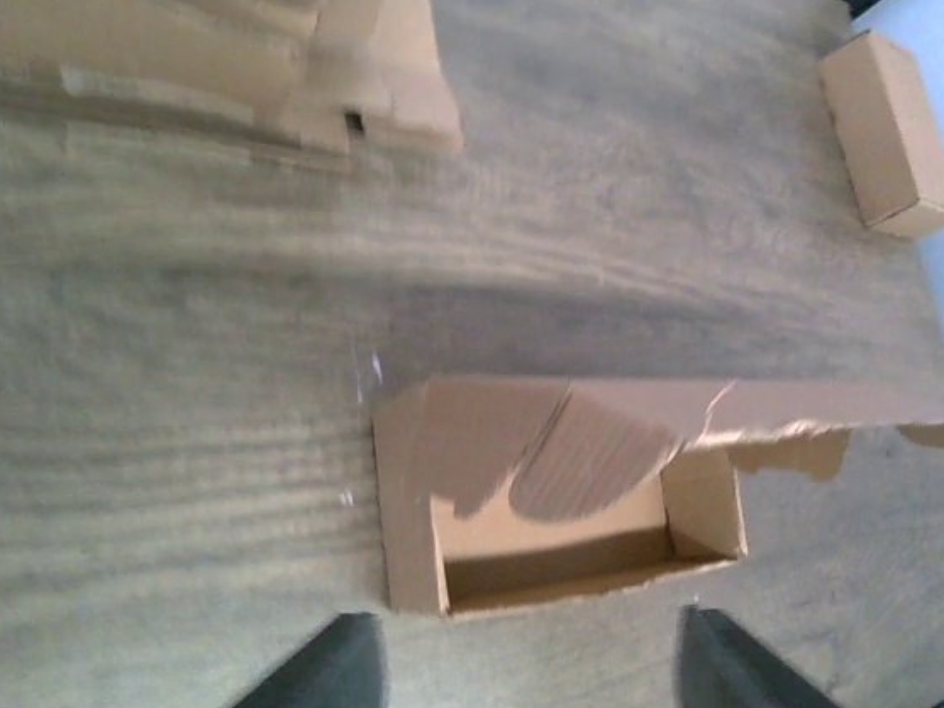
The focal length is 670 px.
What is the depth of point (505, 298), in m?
0.369
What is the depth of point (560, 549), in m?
0.345
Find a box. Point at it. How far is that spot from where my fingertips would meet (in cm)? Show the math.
Where the fingertips would meet: pixel (531, 649), depth ~ 9.5 cm
Box: pixel (877, 95), depth ~ 61.5 cm
Ahead = object depth - fingertip depth = 61.5 - 9.5 = 52.0 cm
Right of the fingertips ~ 32.7 cm
Down from the fingertips ~ -32.7 cm
Distance = sqrt(ahead**2 + right**2 + down**2) = sqrt(52.0**2 + 32.7**2 + (-32.7)**2) = 69.6 cm
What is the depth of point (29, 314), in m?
0.243
